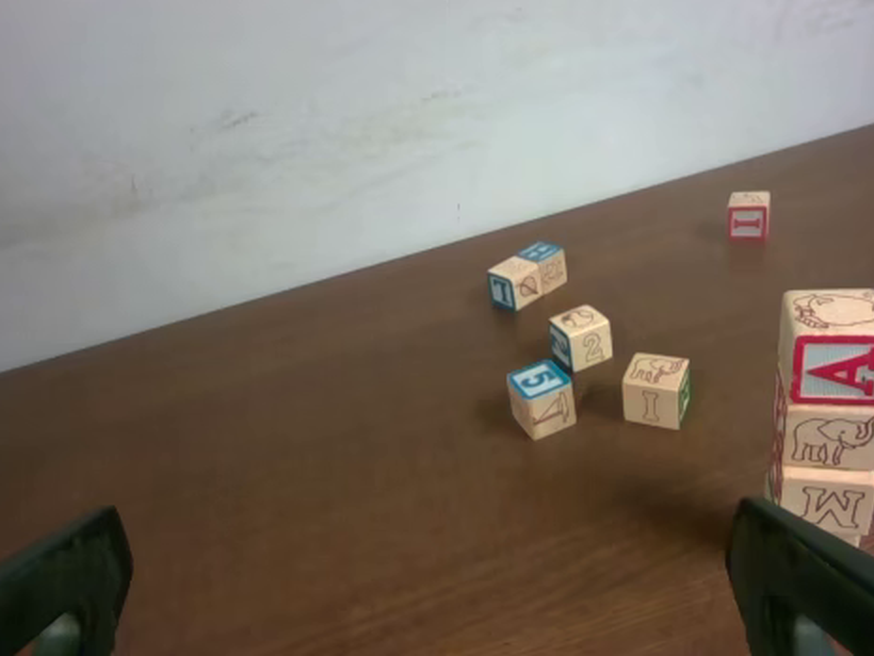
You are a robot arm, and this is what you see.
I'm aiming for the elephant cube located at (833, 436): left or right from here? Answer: right
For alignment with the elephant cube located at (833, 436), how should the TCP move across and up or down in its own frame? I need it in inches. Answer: 5.7 in right, 2.4 in down
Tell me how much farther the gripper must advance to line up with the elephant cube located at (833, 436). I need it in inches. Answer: 4.2 in
